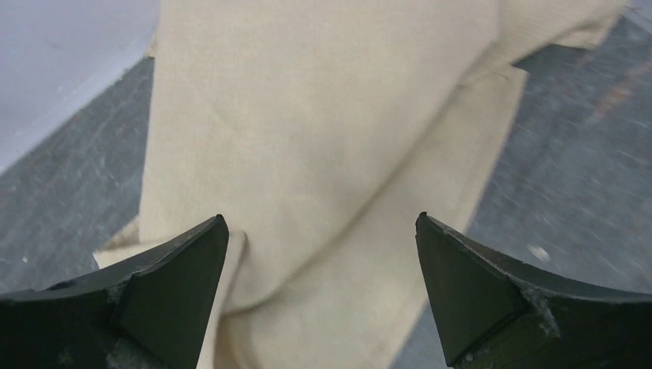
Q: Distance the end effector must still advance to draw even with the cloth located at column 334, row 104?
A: 13.5cm
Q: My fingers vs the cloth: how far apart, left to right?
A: right by 0.9cm
